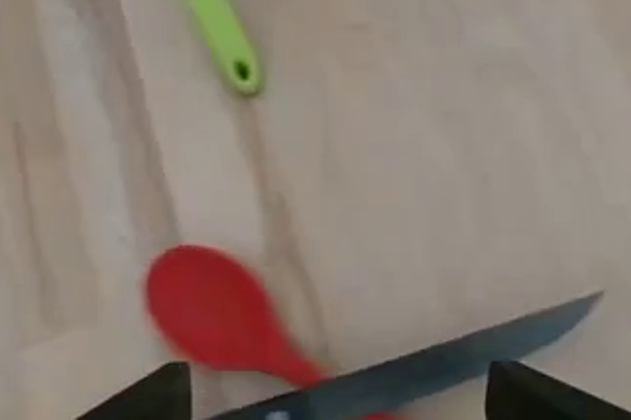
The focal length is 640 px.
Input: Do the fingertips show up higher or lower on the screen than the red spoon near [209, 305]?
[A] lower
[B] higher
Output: [A]
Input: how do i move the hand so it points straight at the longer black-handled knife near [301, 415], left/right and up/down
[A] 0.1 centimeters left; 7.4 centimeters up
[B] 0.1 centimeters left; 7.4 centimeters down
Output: [B]
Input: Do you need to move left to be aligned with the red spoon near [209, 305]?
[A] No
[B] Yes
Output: [B]
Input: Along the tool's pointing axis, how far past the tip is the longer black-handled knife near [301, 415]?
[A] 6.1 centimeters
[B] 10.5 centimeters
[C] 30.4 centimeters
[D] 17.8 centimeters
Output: [B]
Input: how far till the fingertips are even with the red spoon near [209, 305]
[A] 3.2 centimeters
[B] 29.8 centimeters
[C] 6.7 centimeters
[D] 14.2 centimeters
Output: [D]
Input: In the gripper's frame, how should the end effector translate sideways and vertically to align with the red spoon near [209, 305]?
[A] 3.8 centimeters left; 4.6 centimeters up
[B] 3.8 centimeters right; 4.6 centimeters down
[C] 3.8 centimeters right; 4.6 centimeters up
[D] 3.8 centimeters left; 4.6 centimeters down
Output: [D]
